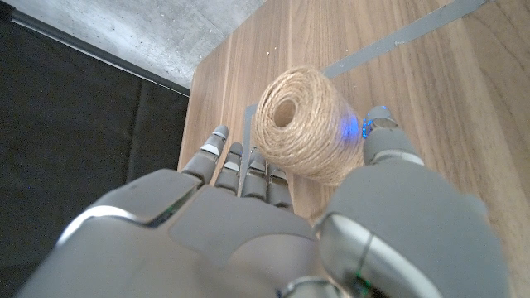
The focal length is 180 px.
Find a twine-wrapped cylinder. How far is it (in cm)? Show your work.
Position in the image: (308, 139)
Edge pixels: (271, 161), (344, 100)
Size in pixels = √((344 - 271)² + (161 - 100)²) = 95 px
Actual size ≈ 6.1 cm
Distance = focal length × actual size / size in pixels = 180 × 6.1 / 95 = 11.6 cm
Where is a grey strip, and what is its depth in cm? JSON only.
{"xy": [451, 12], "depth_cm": 16.4}
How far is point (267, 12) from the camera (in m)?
0.358
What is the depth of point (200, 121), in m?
0.439
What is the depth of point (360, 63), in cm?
20.9
